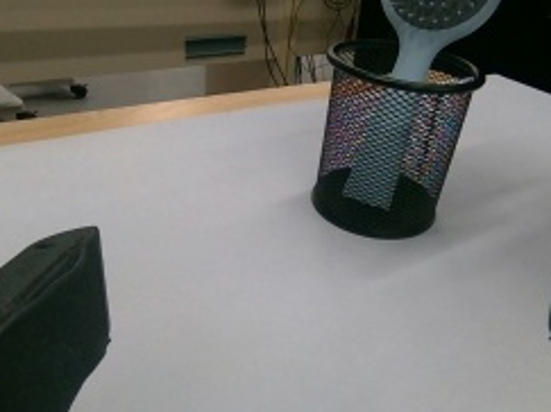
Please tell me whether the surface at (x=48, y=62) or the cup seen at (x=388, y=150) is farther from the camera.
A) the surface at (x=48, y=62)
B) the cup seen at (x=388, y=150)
A
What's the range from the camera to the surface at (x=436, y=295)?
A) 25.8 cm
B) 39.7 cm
A
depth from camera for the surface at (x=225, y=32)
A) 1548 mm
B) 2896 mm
A
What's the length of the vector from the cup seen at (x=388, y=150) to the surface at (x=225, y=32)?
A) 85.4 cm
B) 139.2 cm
B
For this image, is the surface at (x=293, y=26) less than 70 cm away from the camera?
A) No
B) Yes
A
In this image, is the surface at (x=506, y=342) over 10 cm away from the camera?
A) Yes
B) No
A
